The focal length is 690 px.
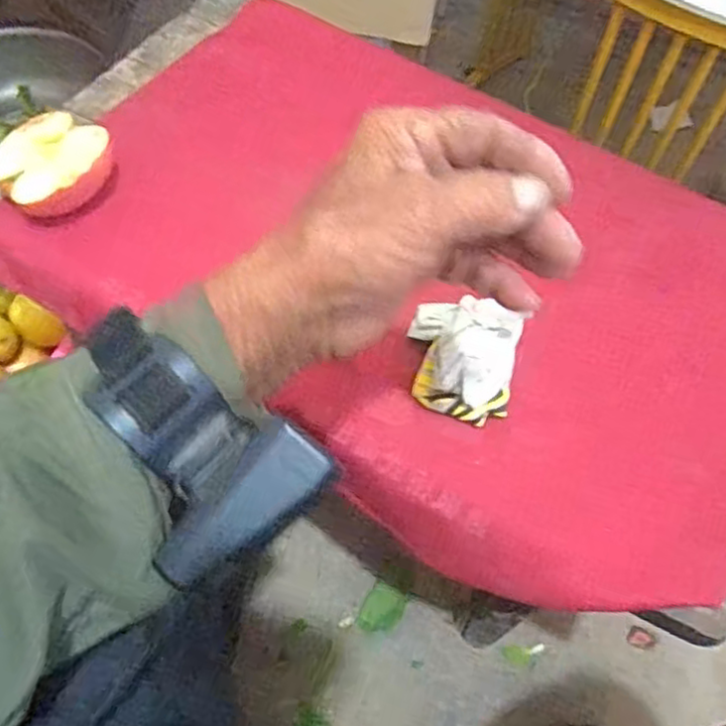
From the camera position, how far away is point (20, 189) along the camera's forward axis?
538 mm

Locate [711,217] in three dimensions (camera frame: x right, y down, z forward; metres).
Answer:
(0.333, -0.139, 0.642)

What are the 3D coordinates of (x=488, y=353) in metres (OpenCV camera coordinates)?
(0.091, -0.007, 0.492)

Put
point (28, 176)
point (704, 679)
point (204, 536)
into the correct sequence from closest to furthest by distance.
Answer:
point (204, 536), point (28, 176), point (704, 679)

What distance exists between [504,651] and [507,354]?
37.3 centimetres

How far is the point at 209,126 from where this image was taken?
72.3 cm

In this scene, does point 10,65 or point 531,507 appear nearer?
point 531,507

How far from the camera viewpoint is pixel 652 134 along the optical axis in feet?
2.197

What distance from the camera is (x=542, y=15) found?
1.108 meters

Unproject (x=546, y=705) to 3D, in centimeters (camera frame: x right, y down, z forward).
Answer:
(18.9, 35.0, 70.7)

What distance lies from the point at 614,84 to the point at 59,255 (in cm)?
55.5

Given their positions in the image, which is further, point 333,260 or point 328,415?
point 328,415

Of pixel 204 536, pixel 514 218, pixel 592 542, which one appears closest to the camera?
pixel 204 536

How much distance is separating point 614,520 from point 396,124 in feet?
1.114

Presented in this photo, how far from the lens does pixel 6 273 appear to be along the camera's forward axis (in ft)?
1.984

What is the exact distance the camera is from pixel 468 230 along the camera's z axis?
0.264m

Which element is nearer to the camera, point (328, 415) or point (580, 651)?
point (328, 415)

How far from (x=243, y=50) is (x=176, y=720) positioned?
2.043 ft

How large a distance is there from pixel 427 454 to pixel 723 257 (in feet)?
1.166

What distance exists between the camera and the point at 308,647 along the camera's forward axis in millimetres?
717

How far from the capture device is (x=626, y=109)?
0.664 meters

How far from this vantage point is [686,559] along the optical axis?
1.515 ft

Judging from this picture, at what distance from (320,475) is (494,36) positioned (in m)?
1.102
